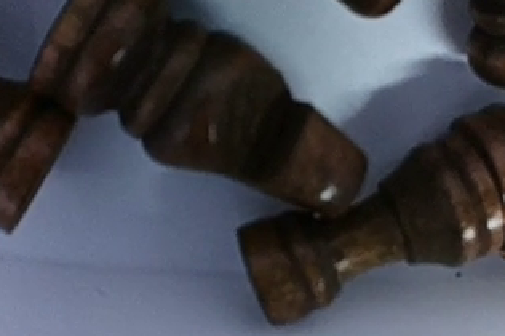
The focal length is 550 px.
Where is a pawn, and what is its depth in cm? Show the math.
Pixel: (206, 103)
Endpoints: (171, 164), (244, 43)
Span in the image = sqrt((244 - 171)**2 + (164 - 43)**2) = 141 px
Actual span ~ 1.4 cm
Distance = focal length * actual span / span in the image = 550 * 1.4 / 141 = 5.5 cm
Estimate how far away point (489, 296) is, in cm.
8.1
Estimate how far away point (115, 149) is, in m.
0.07
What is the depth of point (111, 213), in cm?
6.9
